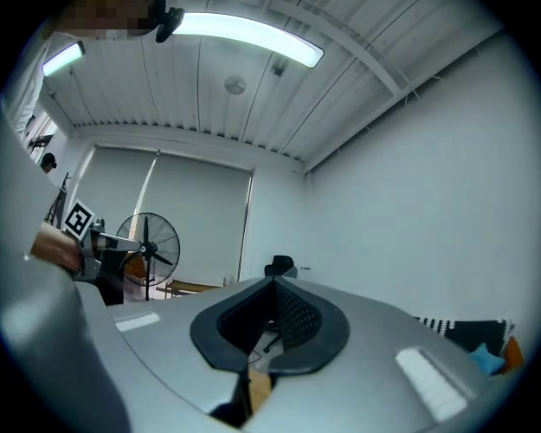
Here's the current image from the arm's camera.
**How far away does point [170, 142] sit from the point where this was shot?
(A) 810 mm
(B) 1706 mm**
(B) 1706 mm

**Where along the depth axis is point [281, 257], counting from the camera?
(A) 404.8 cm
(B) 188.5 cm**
(B) 188.5 cm

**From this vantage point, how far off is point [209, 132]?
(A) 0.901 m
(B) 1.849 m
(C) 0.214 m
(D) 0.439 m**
(B) 1.849 m

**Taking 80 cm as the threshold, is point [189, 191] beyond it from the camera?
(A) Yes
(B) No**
(A) Yes

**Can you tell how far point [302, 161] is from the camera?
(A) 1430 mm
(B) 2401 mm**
(B) 2401 mm

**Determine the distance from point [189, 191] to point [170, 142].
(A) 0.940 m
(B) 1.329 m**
(A) 0.940 m

